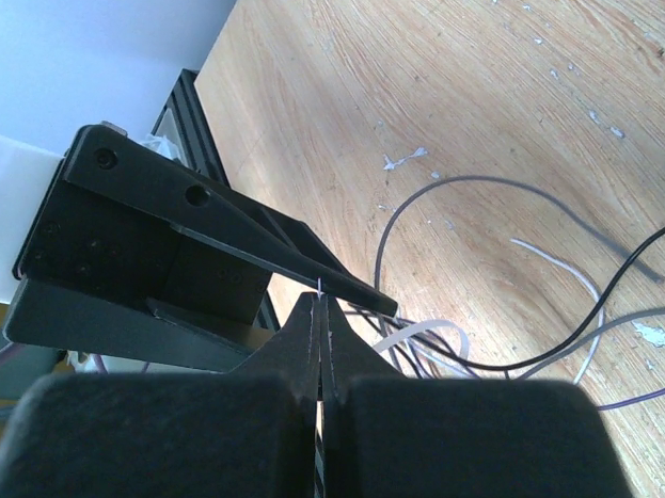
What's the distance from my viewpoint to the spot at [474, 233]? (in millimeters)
274 millimeters

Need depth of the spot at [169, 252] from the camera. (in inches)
6.9 inches

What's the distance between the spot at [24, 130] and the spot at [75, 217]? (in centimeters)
65.5 centimeters

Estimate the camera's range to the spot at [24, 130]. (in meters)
0.649 meters

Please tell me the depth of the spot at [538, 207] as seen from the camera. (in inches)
9.7 inches

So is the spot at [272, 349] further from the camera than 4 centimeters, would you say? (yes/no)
yes

